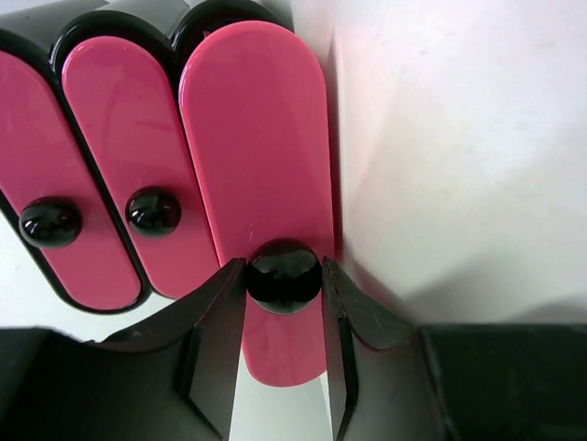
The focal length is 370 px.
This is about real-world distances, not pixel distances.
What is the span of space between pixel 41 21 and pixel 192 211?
0.132 meters

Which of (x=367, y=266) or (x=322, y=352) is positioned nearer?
(x=367, y=266)

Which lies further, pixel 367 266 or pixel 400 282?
pixel 367 266

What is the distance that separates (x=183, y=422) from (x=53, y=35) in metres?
0.211

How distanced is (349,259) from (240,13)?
0.435 feet

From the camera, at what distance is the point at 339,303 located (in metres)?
0.096

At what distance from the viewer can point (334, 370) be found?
96 millimetres

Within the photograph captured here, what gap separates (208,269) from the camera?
0.262 m

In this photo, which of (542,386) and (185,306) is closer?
(542,386)

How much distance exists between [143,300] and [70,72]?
0.548 feet

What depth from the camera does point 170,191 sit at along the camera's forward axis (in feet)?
0.716

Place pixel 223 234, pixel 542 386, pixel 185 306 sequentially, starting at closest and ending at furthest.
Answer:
pixel 542 386 < pixel 185 306 < pixel 223 234

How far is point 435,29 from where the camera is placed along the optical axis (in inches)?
2.31

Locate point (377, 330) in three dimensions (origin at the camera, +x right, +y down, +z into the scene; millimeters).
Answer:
(17, 23, 75)

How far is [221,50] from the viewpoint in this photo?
113 mm

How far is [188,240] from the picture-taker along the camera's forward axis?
0.243 m

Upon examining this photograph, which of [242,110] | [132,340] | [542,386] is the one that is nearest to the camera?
[542,386]

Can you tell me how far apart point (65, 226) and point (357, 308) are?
0.189 metres

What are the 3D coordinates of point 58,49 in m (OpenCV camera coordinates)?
(-0.114, -0.082, 0.177)

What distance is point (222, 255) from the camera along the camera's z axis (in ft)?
0.491

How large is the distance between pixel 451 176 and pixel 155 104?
0.169m

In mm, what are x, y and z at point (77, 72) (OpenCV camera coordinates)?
(-103, -71, 175)

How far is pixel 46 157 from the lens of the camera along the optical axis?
0.201 meters
